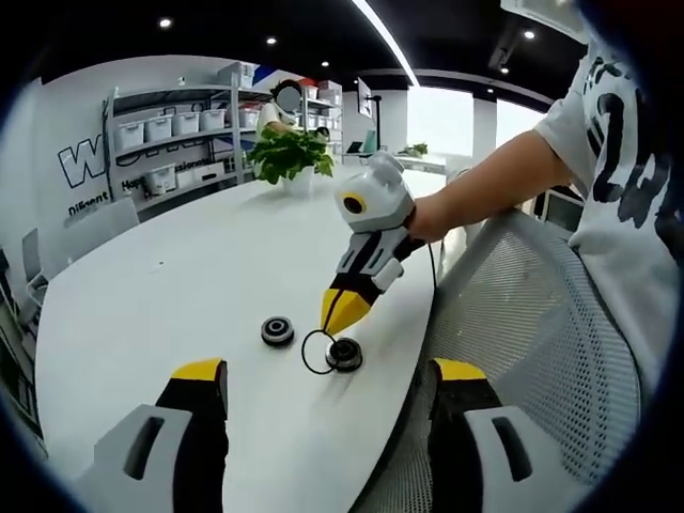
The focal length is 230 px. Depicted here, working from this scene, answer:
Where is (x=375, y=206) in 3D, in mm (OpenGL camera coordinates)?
(39, 55, -225)

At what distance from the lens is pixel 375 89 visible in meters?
4.363

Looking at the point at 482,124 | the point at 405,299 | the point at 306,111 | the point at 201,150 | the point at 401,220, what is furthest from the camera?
the point at 482,124

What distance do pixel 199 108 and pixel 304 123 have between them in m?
1.678

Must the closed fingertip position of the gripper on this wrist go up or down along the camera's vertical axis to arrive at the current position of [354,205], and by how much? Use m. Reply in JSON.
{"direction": "up", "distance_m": 0.117}

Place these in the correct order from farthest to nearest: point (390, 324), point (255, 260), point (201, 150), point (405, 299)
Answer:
1. point (201, 150)
2. point (255, 260)
3. point (405, 299)
4. point (390, 324)

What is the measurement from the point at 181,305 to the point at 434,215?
0.426 metres

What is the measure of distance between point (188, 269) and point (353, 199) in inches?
16.29

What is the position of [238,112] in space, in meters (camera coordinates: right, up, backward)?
(-1.212, 1.814, -2.148)

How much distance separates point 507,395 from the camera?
138mm

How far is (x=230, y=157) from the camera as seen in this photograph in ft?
8.291

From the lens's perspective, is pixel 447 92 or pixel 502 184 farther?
pixel 447 92

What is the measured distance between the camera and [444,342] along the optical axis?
28.1cm

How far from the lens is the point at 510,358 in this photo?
0.162m

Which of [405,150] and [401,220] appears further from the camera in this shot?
[405,150]

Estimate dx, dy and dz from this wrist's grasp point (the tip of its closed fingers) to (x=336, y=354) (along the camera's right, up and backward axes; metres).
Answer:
(-0.006, -0.046, -0.124)

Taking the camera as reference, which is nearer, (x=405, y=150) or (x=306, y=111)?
(x=306, y=111)

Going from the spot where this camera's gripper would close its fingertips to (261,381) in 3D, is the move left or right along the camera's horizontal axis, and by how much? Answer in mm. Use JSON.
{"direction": "left", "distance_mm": 91}

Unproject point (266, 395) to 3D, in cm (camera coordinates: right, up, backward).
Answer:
(-7.7, -14.6, -20.6)

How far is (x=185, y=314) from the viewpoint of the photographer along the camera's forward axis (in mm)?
308

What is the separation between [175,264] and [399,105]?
5695 mm

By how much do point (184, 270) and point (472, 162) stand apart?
5.569m

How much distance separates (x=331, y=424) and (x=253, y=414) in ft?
0.268

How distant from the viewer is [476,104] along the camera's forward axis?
352.4 cm

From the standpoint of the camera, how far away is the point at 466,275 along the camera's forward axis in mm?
325

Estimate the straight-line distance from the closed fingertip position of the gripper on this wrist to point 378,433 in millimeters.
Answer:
127

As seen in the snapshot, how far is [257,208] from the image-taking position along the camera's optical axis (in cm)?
79.4
